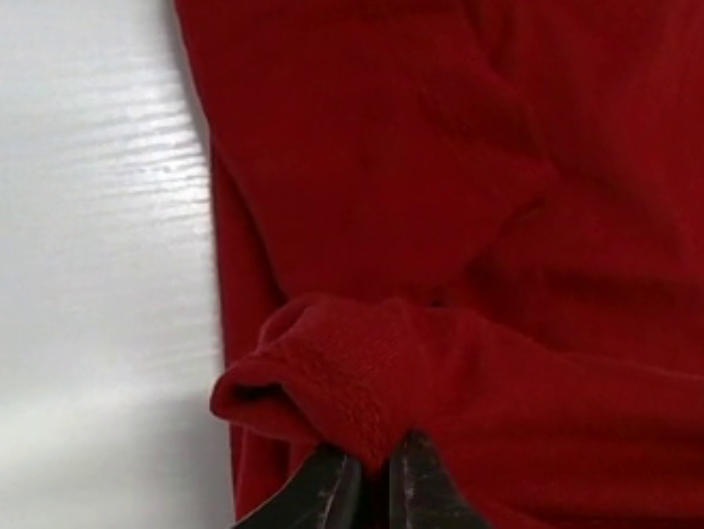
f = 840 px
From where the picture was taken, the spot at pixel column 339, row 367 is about 0.142 m away.
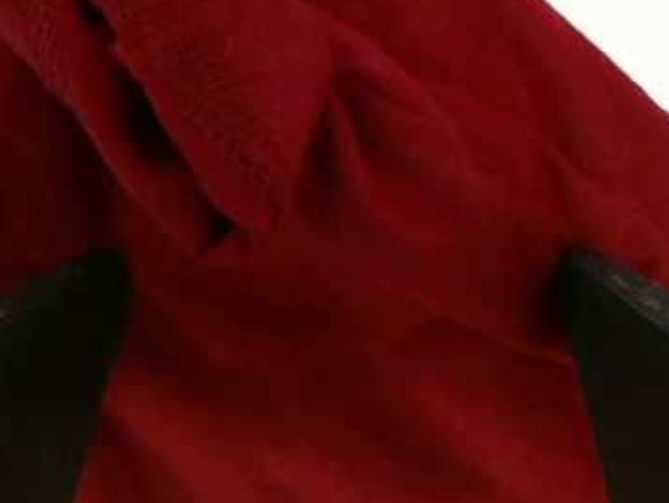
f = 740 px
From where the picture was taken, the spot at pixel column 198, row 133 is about 0.117 m away.
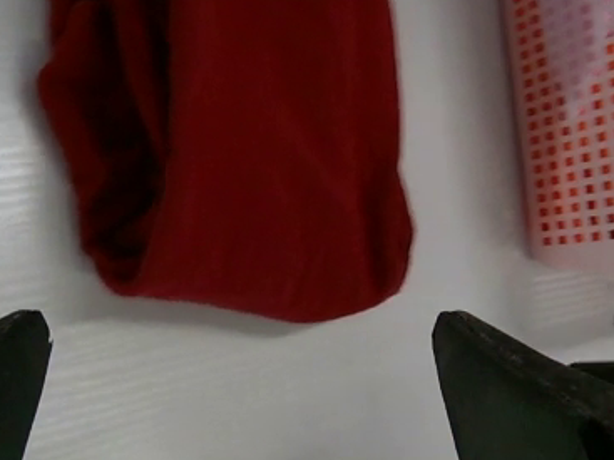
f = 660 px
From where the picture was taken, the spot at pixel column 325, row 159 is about 0.286 m away.
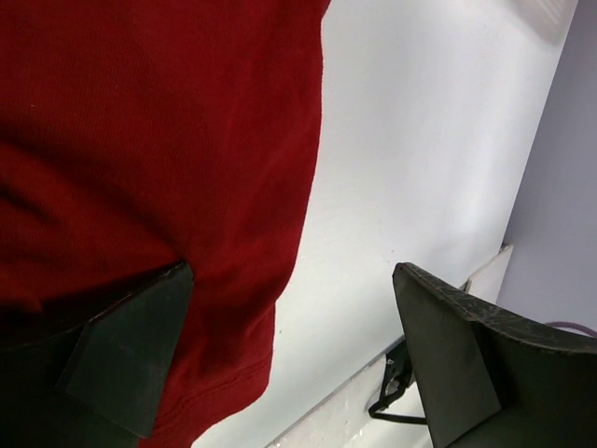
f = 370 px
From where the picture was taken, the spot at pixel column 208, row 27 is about 0.105 m away.
